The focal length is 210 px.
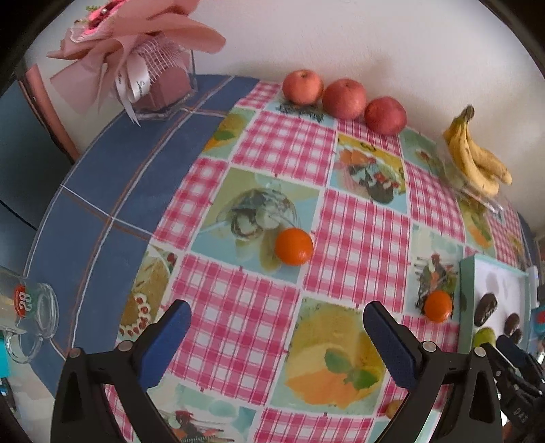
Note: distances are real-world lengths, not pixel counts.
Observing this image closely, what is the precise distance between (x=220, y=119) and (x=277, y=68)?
0.192 m

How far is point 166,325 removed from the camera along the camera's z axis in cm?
7.8

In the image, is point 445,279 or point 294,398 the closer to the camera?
point 294,398

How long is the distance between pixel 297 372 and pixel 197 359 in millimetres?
97

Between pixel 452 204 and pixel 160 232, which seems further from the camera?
pixel 452 204

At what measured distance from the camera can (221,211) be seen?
8.95 inches

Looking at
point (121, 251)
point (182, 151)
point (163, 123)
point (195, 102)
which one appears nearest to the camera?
point (121, 251)

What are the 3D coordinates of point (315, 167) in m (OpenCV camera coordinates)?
(0.051, -0.093, 0.255)

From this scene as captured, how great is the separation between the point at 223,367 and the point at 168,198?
19.9cm

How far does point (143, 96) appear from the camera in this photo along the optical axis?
0.793 ft

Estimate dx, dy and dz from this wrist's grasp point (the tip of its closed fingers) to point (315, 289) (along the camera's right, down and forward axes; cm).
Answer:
(3.9, 1.4, 7.2)

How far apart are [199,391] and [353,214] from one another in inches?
10.15

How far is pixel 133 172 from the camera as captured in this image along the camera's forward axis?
0.796ft

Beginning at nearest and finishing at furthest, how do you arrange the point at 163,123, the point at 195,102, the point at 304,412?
the point at 304,412 → the point at 163,123 → the point at 195,102

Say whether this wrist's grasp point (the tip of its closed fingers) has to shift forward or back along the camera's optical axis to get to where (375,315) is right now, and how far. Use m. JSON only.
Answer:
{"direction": "back", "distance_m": 0.036}

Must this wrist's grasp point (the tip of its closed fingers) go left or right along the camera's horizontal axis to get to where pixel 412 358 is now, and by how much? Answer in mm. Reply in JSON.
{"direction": "right", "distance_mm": 53}

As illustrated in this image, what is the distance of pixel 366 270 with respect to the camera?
21.4 cm

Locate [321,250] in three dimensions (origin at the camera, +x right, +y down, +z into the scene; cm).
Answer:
(4.9, 1.2, 21.9)

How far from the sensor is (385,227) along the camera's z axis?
9.20 inches

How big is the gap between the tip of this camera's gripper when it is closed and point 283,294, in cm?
7.1

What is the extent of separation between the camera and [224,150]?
26.0 centimetres

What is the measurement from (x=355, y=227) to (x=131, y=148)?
361 millimetres

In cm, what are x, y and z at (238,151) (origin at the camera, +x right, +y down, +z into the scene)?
(-5.0, -11.8, 26.0)

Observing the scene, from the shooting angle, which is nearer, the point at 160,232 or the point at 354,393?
the point at 354,393

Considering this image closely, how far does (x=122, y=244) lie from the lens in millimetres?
203

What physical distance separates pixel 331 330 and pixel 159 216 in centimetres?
22.8

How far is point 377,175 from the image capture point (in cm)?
26.0
